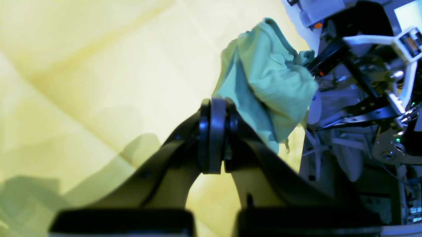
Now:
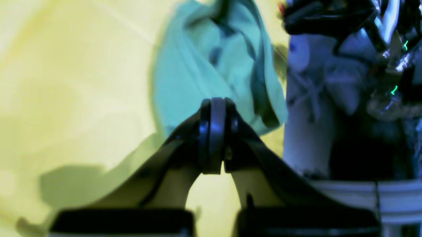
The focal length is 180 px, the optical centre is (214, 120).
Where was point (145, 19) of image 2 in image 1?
[218, 38]
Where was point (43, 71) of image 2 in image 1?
[152, 48]
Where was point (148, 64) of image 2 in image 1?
[214, 69]
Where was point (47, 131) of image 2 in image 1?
[144, 89]
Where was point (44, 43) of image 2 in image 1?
[157, 30]
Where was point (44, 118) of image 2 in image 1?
[144, 79]
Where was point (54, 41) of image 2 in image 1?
[163, 31]
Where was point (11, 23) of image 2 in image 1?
[142, 10]
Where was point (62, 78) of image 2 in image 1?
[161, 57]
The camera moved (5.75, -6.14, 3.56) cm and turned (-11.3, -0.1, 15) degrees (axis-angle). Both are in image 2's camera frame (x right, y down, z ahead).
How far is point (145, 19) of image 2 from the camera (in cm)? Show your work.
Match in image 1: (218, 38)
Lens distortion: small
With the camera's turn undone = (218, 38) rotated by (11.3, 0.1, -15) degrees = (190, -7)
Shift in x = 190 - 145 = 45 px
Pixels from centre = 190 - 214 = -24 px
Depth = (focal length * move right - pixels from centre * move ahead) / shift = (180 * 5.75 - (-24) * 3.56) / 45 = (1035 - (-85.44)) / 45 = 1120.44 / 45 = 24.9 cm
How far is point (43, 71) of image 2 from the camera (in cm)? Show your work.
Match in image 1: (152, 48)
Lens distortion: small
With the camera's turn undone = (152, 48) rotated by (11.3, 0.1, -15) degrees = (123, 25)
Shift in x = 123 - 43 = 80 px
Pixels from centre = 123 - 214 = -91 px
Depth = (focal length * move right - pixels from centre * move ahead) / shift = (180 * 5.75 - (-91) * 3.56) / 80 = (1035 - (-323.96)) / 80 = 1358.96 / 80 = 17.0 cm
